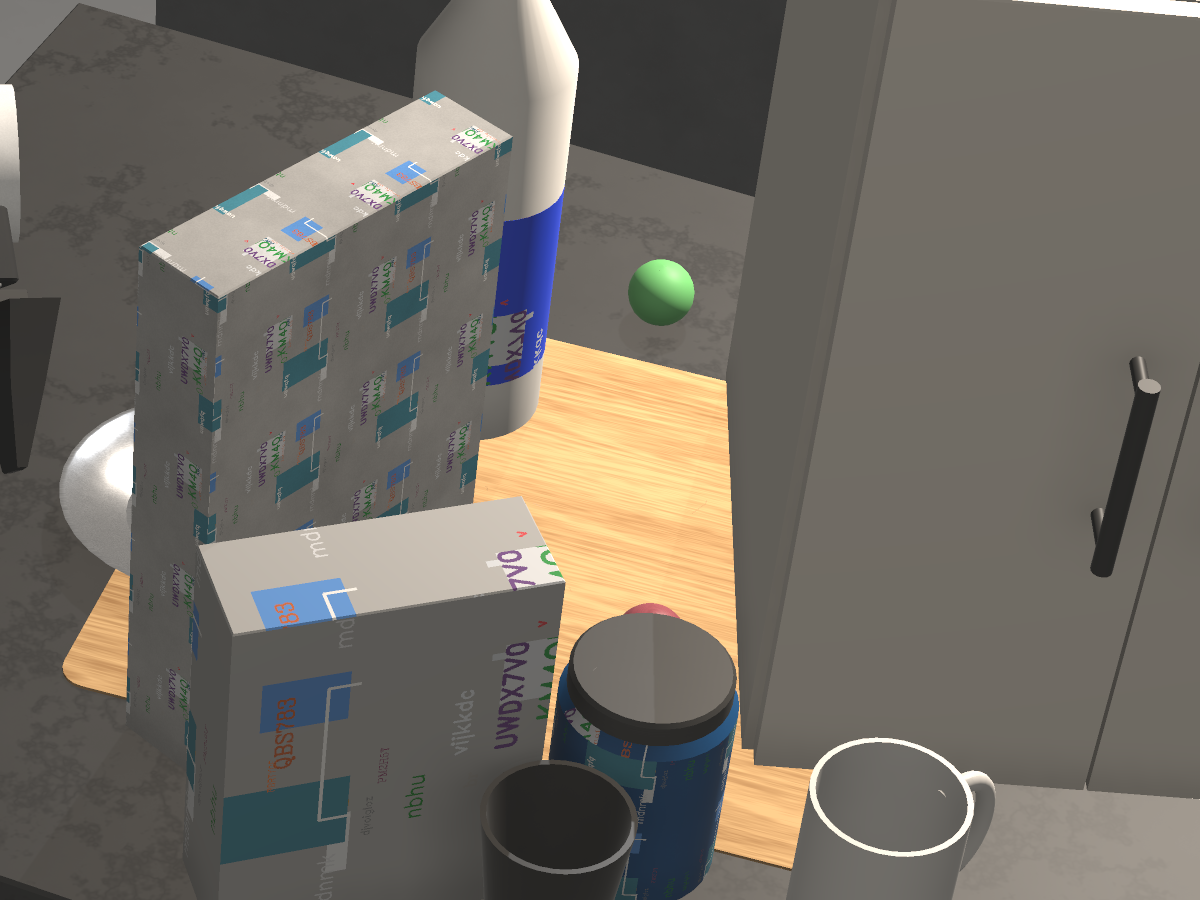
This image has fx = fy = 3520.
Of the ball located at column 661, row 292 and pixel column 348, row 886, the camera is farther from the ball located at column 661, row 292.
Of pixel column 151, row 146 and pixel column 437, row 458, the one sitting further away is pixel column 151, row 146.
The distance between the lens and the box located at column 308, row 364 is 1.67 metres.
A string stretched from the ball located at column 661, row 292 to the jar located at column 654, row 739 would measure 0.48 metres.
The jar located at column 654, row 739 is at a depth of 1.67 metres.
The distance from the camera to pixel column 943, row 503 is 1.71 metres.
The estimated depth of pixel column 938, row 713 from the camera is 1.80 metres.
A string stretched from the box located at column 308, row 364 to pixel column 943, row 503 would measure 0.32 metres.
